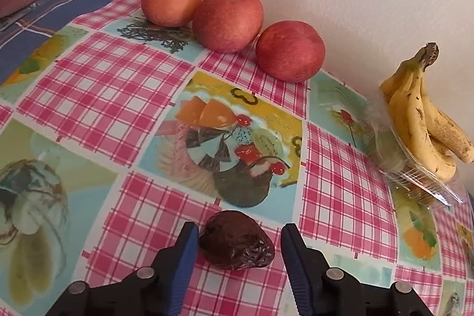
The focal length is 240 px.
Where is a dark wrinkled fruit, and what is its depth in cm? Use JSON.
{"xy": [232, 241], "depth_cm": 11.6}
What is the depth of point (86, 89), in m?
0.157
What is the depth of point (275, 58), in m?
0.226
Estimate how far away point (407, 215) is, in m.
0.223
